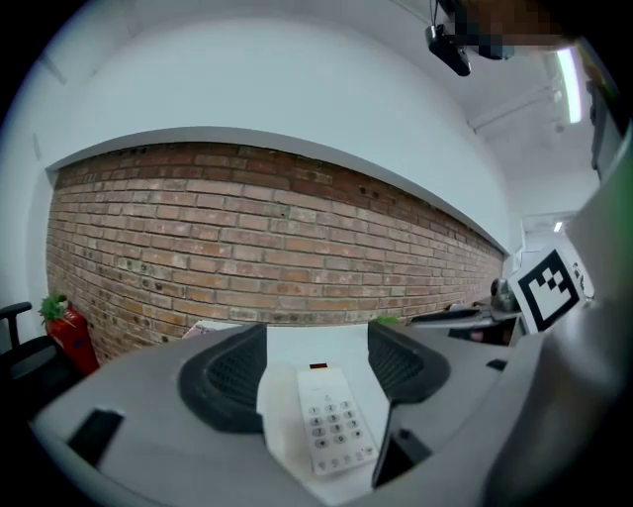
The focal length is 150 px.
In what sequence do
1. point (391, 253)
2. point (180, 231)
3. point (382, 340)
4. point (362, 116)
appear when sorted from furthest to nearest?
1. point (391, 253)
2. point (362, 116)
3. point (180, 231)
4. point (382, 340)

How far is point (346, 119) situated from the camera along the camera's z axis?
46.4 centimetres

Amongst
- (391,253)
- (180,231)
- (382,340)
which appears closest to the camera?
(382,340)

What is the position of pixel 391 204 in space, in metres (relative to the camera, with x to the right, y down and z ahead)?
(0.373, -0.240, 0.688)

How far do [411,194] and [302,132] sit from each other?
0.67m

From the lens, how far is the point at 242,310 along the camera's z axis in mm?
502

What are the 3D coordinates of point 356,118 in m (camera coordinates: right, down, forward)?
(0.160, -0.545, 0.476)

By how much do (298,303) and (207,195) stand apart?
0.54m

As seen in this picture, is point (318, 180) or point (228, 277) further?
point (318, 180)

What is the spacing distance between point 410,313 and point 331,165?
2.892 feet

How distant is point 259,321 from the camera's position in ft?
1.70

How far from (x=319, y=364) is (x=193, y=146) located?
86.2cm

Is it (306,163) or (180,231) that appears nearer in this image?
(180,231)

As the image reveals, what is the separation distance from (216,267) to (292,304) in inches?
12.37

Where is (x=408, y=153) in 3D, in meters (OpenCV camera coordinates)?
(0.427, -0.458, 0.557)

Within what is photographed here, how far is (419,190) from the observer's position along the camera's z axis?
61.4 cm

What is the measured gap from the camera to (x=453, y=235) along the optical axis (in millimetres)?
873

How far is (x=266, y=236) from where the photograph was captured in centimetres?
52.7

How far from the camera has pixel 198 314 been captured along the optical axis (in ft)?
1.49

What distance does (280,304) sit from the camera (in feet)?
1.78

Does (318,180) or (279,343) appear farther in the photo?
(318,180)

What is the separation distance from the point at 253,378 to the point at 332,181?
2.158 ft

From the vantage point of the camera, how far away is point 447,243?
33.33 inches
